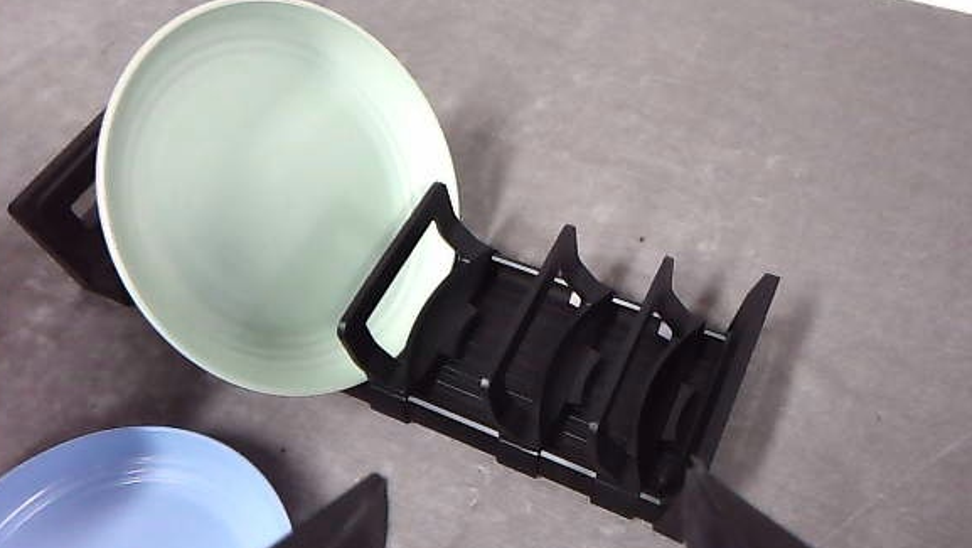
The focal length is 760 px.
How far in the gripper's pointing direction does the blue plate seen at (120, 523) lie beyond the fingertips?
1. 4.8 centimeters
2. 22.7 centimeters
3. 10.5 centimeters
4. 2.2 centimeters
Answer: 2
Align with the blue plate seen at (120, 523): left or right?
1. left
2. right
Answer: 1
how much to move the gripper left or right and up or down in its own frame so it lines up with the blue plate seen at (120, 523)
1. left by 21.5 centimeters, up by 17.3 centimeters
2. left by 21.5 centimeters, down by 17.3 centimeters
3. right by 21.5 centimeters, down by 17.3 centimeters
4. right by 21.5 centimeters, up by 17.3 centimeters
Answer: 2
